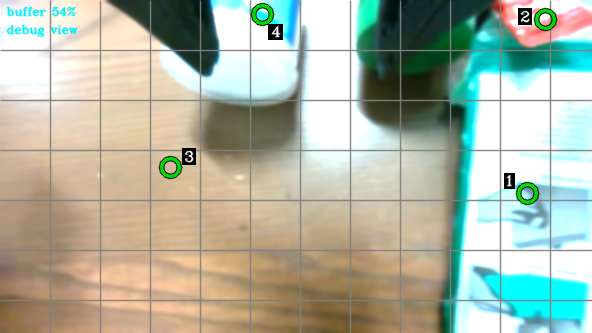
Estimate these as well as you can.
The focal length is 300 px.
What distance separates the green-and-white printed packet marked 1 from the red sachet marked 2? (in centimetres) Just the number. 9.2
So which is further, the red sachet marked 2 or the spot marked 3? spot marked 3
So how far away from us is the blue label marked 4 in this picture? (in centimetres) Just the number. 15.7
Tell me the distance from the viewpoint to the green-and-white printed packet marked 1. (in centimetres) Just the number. 15.8
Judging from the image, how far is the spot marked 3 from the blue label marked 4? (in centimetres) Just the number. 12.8
